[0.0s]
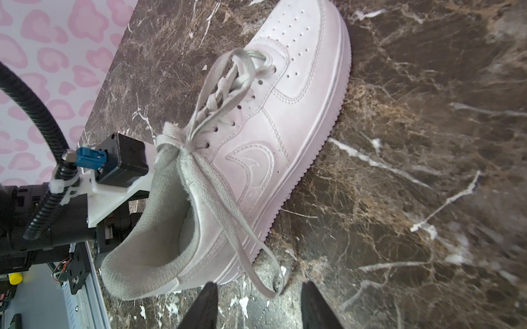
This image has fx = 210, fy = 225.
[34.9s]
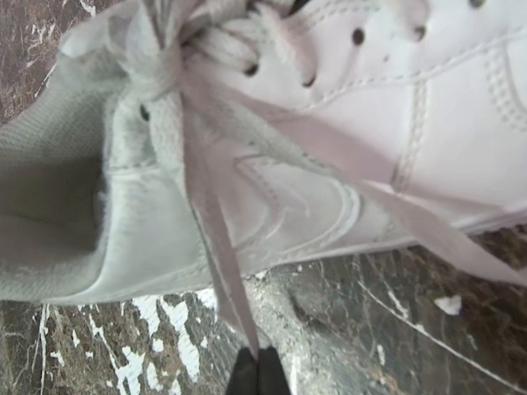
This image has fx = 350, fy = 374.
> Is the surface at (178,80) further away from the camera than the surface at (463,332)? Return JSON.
{"estimate": false}
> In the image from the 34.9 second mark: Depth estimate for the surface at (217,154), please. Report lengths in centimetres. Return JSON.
{"estimate_cm": 8.6}
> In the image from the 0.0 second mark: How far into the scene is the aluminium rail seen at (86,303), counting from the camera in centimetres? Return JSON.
{"estimate_cm": 39.5}
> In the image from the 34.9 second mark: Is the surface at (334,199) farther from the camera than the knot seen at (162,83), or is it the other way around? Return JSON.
{"estimate": "surface at (334,199)"}
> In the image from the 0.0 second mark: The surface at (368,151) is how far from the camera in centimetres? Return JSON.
{"estimate_cm": 18.3}
